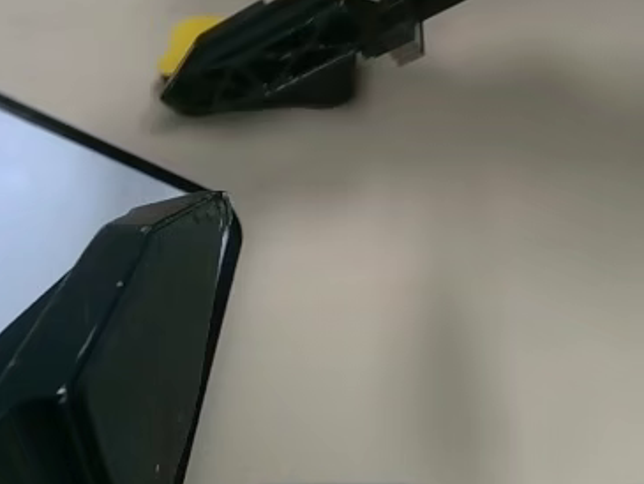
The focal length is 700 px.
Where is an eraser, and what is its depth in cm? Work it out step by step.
Location: (182, 45)
Endpoints: (158, 69), (203, 17)
Apparent span = √((203 - 158)² + (69 - 17)²) = 69 px
True span ≈ 2.6 cm
Depth = focal length · true span / apparent span = 700 · 2.6 / 69 = 26.4 cm
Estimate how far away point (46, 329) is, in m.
0.06
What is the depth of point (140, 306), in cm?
6.9
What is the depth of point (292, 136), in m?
0.25
